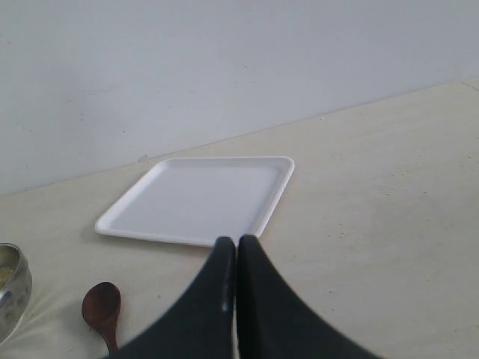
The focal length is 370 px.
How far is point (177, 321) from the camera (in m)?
0.07
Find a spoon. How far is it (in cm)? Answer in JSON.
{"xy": [102, 301], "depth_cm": 39.2}
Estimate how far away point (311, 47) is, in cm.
61.8
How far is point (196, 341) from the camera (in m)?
0.06
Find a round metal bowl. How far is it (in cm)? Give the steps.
Location: (16, 292)
Edge pixels: (16, 246), (16, 324)
Size in pixels = 324 - 246 = 78 px
Real size: about 8.6 cm
Depth = focal length * real size / size in pixels = 370 * 8.6 / 78 = 40.8 cm
